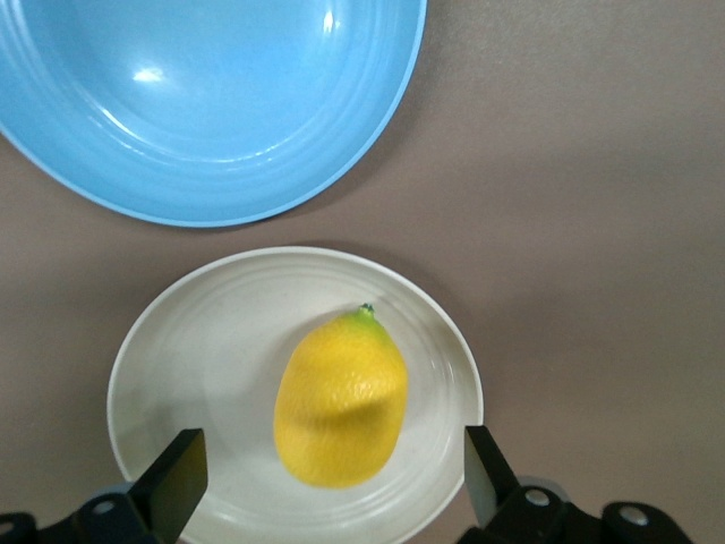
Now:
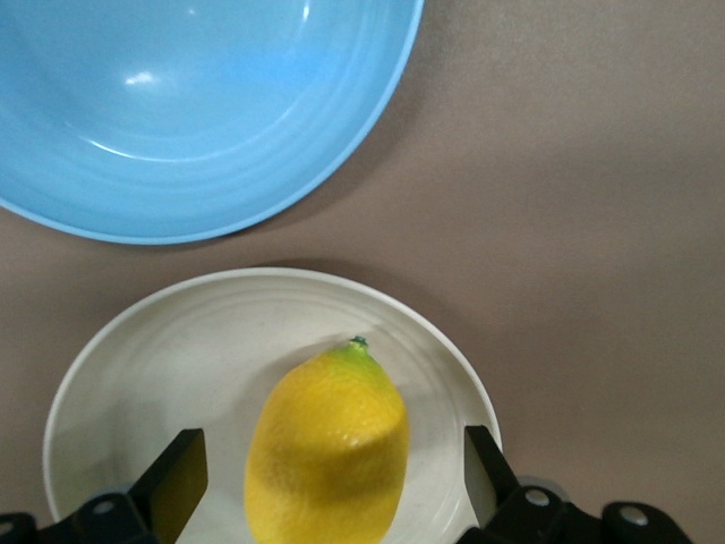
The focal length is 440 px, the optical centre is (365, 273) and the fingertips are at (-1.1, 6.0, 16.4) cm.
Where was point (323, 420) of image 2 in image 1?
[338, 370]
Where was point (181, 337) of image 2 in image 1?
[217, 305]
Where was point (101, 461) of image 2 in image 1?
[152, 415]
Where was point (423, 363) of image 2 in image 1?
[419, 329]
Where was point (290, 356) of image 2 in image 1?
[308, 321]
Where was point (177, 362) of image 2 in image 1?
[213, 327]
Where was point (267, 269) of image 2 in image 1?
[290, 248]
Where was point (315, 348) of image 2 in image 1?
[329, 315]
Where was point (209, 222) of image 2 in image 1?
[242, 210]
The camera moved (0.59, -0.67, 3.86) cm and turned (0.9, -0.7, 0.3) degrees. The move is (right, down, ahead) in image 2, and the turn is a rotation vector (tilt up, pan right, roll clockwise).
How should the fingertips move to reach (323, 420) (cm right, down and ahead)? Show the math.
Same point in image 1: (338, 370)
Lens distortion: small
Corrected for the turn = (338, 370) rotated by (-0.9, 0.7, -0.3) degrees = (344, 377)
Disparity in y = 377 - 420 = -43 px
Pixels from centre = 377 - 273 = 104 px
Depth = (focal length * move down - pixels from centre * move ahead) / disparity = (440 * (-0.67) - 104 * 3.86) / (-43) = (-294.8 - 401.44) / (-43) = -696.24 / (-43) = 16.2 cm
Right of the camera = (x - centre x) * depth / focal length = (323 - 365) * 16.2 / 440 = -1.5 cm
Down from the camera = (y - centre y) * depth / focal length = (420 - 273) * 16.2 / 440 = 5.4 cm
From the fingertips = (right, down, depth) - fingertips = (-1.5, 5.4, 16.2) - (-1.1, 6.0, 16.4) = (-0.4, -0.6, -0.2) cm
Between the fingers? yes
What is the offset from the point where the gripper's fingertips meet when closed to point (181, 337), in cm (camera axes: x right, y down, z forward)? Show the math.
Same point in image 1: (217, 305)
Lens distortion: small
Corrected for the turn = (217, 305) rotated by (-0.9, 0.7, -0.3) degrees = (223, 313)
Disparity in x = 223 - 181 = 42 px
Pixels from centre = 223 - 365 = -142 px
Depth = (focal length * move right - pixels from centre * move ahead) / disparity = (440 * 0.59 - (-142) * 3.86) / 42 = (259.6 - (-548.12)) / 42 = 807.72 / 42 = 19.2 cm
Right of the camera = (x - centre x) * depth / focal length = (181 - 365) * 19.2 / 440 = -8.0 cm
Down from the camera = (y - centre y) * depth / focal length = (337 - 273) * 19.2 / 440 = 2.8 cm
From the fingertips = (right, down, depth) - fingertips = (-8.0, 2.8, 19.2) - (-1.1, 6.0, 16.4) = (-6.9, -3.2, 2.8) cm
Between the fingers? no
